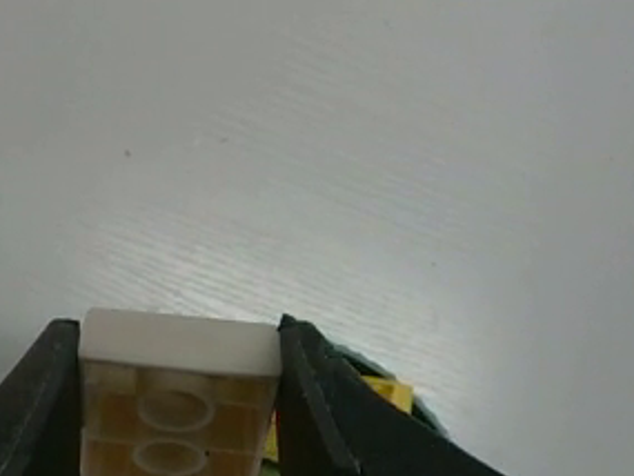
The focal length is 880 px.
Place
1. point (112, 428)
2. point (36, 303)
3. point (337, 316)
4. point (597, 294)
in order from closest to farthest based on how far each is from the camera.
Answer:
point (112, 428), point (36, 303), point (337, 316), point (597, 294)

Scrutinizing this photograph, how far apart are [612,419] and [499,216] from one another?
0.097 m

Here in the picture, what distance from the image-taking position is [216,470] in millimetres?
155

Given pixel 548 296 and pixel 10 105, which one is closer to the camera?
pixel 10 105

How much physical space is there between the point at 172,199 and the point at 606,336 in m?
0.193

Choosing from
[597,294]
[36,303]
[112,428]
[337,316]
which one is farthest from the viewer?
[597,294]

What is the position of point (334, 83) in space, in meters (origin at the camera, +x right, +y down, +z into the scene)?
(0.007, -0.067, 0.379)

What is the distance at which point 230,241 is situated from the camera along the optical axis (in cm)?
36.2

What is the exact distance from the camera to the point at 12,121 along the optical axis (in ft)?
1.144

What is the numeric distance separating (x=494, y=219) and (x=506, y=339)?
0.167 feet

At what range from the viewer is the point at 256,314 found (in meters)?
0.362

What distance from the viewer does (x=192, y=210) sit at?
0.360 meters

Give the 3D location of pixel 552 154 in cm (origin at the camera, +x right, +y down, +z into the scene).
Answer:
(10.1, -3.7, 39.6)

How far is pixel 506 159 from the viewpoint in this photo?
15.42 inches

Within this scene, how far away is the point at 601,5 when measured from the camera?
41.0cm

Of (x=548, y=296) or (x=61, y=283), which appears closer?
(x=61, y=283)

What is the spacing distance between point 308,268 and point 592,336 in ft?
0.412

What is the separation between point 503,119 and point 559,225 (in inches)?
2.04

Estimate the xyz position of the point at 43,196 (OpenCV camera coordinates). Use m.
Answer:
(-0.112, -0.017, 0.348)

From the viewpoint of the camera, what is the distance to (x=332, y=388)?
4.33 inches

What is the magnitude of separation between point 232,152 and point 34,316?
10.6cm

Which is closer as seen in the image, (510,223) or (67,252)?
(67,252)

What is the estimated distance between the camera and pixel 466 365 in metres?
0.378
